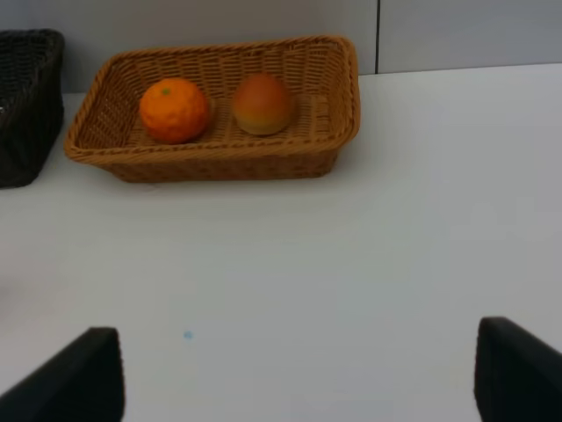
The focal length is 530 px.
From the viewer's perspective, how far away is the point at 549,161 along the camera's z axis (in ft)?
1.757

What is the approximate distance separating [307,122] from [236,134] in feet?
0.269

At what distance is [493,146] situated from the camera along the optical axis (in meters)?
0.559

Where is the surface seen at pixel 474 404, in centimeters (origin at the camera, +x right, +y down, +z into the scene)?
(13.8, 13.4, 37.8)

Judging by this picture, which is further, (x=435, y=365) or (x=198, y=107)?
(x=198, y=107)

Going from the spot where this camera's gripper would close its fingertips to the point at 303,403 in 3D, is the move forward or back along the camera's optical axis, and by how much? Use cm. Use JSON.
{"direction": "forward", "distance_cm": 27.1}

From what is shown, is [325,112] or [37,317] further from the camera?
[325,112]

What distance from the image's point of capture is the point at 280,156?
50.5 cm

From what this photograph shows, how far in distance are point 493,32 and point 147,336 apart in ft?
1.664

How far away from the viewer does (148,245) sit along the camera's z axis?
51.1cm

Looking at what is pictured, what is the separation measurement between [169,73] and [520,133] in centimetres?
40.1

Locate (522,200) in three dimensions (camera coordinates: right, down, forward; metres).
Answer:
(0.229, -0.013, 0.504)

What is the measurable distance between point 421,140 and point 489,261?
17.1 centimetres

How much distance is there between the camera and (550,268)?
449 millimetres

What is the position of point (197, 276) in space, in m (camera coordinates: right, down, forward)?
(-0.074, 0.056, 0.480)

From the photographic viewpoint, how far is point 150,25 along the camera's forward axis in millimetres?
629

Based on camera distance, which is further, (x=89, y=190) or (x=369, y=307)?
(x=89, y=190)

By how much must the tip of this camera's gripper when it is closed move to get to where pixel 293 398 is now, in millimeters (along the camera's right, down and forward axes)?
(6, 105, 274)

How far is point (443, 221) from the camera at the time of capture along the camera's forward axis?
1.627ft

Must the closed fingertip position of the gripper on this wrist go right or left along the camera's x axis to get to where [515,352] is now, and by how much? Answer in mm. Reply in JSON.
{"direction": "right", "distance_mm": 39}

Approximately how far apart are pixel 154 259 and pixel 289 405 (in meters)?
0.191

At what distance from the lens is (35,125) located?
572 millimetres

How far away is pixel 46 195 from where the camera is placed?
57.3cm

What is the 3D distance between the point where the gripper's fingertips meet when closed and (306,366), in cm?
30.4

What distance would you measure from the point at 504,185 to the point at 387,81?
0.695ft
